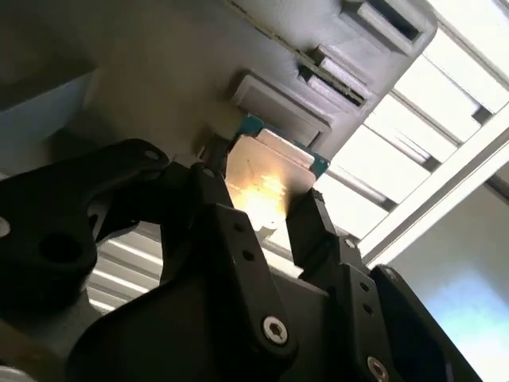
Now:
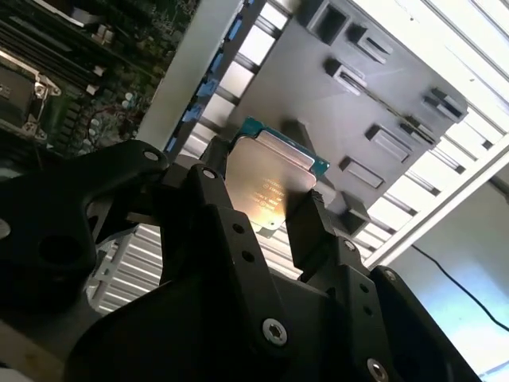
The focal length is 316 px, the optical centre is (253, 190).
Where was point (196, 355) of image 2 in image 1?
on the gripper
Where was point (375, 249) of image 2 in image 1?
hidden
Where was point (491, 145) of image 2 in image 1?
[490, 116]
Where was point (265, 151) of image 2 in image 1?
moved
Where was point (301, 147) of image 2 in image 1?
moved
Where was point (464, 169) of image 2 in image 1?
[438, 163]
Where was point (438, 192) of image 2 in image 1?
[394, 205]
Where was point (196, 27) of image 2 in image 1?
out of view
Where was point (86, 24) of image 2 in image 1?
out of view
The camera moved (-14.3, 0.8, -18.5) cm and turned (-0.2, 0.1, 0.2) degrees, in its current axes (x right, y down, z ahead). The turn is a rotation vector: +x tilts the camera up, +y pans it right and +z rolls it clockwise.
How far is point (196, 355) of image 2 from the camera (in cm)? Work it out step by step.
In image 1: it moves with the camera, so can't triangulate
Estimated depth ≈ 6.1 cm
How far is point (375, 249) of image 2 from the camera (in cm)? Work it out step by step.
In image 1: hidden, so can't triangulate
Estimated depth ≈ 46.8 cm
